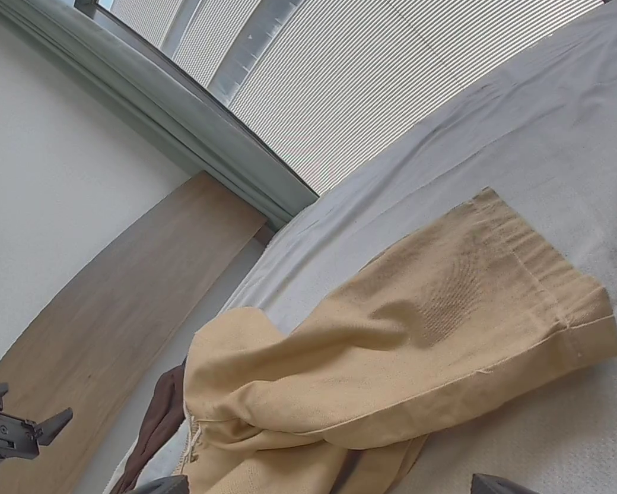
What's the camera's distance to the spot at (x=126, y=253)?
1034 mm
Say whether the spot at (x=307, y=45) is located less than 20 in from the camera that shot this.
No
